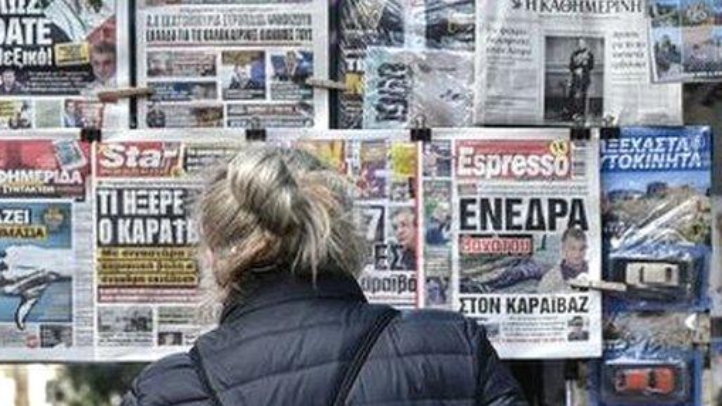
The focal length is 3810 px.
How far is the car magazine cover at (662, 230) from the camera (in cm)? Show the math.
Opposite edges: (655, 127), (655, 310)
Physical size ≈ 37.7 cm
Apparent size = 310 - 127 = 183 px
Depth = focal length · physical size / apparent size = 3810 · 37.7 / 183 = 784.9 cm
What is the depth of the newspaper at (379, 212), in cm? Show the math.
Opposite edges: (371, 130), (371, 300)
Physical size ≈ 34.6 cm
Apparent size = 300 - 130 = 170 px
Depth = focal length · physical size / apparent size = 3810 · 34.6 / 170 = 775.4 cm
